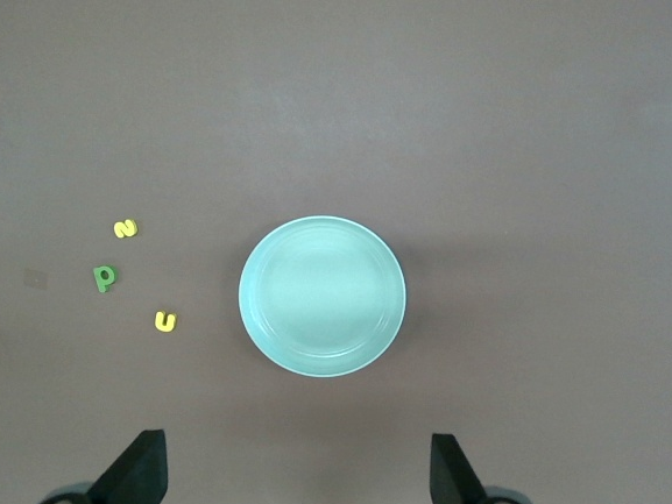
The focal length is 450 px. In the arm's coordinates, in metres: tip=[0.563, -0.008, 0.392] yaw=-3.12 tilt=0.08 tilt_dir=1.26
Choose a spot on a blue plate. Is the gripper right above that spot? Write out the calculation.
Blue plate: pixel (323, 282)
Spot straight below the gripper: (328, 268)
Gap right in the image ~ -0.007 m
Gap up in the image ~ -0.017 m
Image right, in the arm's axes = (cos(yaw), sin(yaw)) = (cos(-3.12), sin(-3.12)) = (-1.000, -0.022)
Image up, in the arm's axes = (-sin(yaw), cos(yaw)) = (0.022, -1.000)
Move = gap right * image right + gap up * image up = -0.007 * (-1.000, -0.022) + (-0.017) * (0.022, -1.000) = (0.007, 0.017) m
Goal = tip + move = (0.563, -0.008) + (0.007, 0.017) = (0.570, 0.009) m
Length of the move = sqrt(0.007**2 + 0.017**2) = 0.018 m
Lined up (within 0.02 m)? 0.018 < 0.02, so yes
